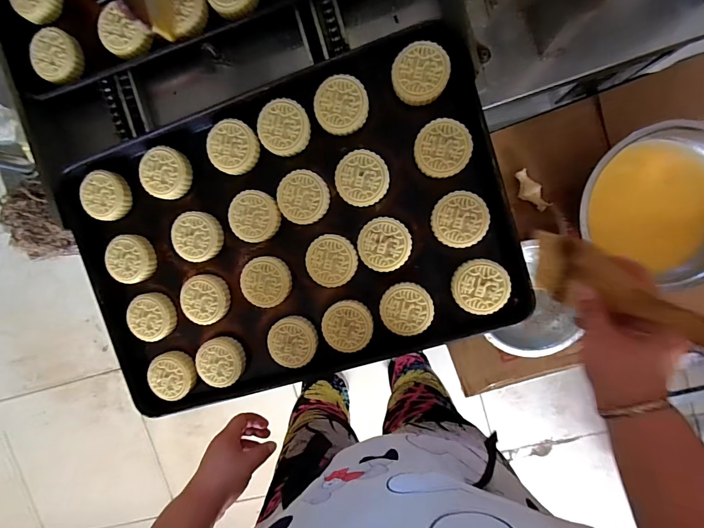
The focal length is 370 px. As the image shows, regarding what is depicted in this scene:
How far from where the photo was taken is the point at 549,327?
0.636 metres

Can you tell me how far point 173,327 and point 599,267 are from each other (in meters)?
0.555

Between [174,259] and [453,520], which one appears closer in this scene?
[453,520]

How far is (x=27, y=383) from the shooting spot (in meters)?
1.473

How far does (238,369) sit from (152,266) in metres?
0.201

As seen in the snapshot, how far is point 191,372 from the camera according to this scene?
1.820 feet

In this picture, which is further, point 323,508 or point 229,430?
point 229,430

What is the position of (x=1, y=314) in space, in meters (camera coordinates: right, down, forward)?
(-1.360, 0.195, 1.407)

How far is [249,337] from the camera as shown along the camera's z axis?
55.9 cm

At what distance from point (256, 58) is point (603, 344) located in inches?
22.95

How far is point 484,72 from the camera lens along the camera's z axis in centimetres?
51.8

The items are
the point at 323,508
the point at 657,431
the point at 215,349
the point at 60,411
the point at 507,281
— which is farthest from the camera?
the point at 60,411

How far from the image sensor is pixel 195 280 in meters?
0.539

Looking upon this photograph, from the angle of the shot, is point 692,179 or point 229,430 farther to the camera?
point 692,179

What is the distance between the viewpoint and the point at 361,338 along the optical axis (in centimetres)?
51.3

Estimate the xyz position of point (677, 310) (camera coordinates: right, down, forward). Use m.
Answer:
(0.261, 0.038, 0.308)

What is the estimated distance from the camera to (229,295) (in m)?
0.554

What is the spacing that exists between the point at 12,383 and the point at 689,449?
6.705 feet

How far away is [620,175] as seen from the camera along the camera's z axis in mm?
575

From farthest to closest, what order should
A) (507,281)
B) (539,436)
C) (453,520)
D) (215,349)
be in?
(539,436)
(215,349)
(507,281)
(453,520)

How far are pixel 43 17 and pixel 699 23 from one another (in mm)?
892

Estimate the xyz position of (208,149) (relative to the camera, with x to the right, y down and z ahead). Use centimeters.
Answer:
(-20.1, -15.9, 51.9)

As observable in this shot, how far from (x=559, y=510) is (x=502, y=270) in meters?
1.164
